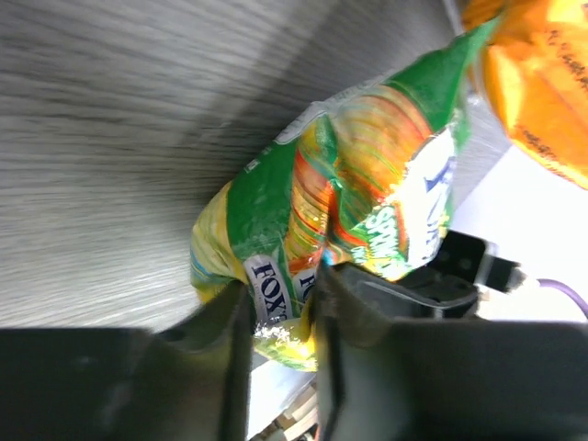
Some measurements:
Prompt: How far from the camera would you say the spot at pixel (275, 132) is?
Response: 14.2 cm.

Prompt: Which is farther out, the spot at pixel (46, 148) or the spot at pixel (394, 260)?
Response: The spot at pixel (394, 260).

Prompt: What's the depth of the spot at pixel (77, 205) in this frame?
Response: 10.2 cm.

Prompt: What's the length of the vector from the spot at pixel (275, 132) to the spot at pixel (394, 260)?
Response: 7.2 cm.

